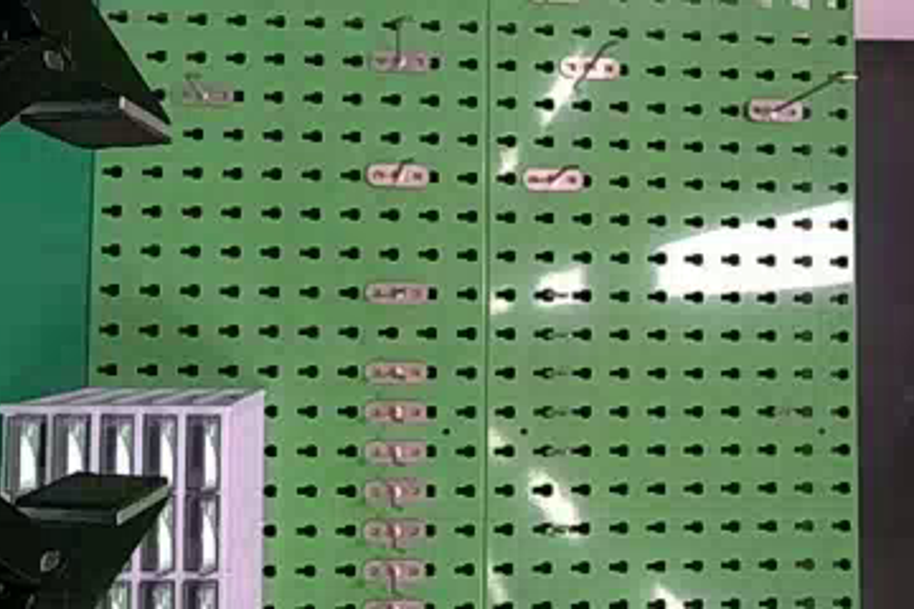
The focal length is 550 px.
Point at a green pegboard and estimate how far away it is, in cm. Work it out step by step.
Location: (630, 336)
Edge pixels: (95, 304), (851, 304)
Span in pixels = 851 - 95 = 756 px
Actual span ≈ 98.8 cm
Distance from the camera = focal length × actual span / span in pixels = 550 × 98.8 / 756 = 71.9 cm
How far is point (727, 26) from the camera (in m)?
0.726
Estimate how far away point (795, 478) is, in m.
0.716
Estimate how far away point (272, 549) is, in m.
0.685
